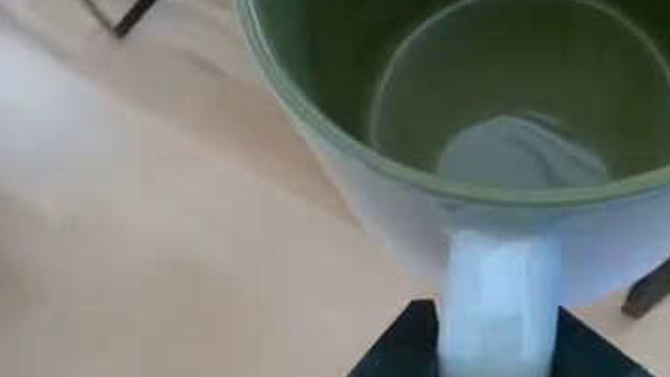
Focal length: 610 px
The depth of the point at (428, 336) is 8.5 cm.
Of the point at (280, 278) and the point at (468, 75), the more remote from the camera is the point at (280, 278).
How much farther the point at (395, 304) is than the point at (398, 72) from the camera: 20.0 cm.
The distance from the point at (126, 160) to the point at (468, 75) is 32.8 cm.
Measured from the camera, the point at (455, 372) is 7.7 cm away.
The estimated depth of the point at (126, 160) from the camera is 42.5 cm.
